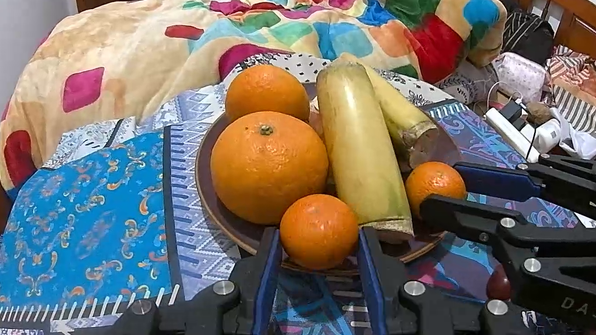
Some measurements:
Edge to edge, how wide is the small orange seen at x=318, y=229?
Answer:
1.3 inches
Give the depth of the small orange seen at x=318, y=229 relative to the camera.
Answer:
4.3 inches
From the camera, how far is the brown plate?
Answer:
5.8 inches
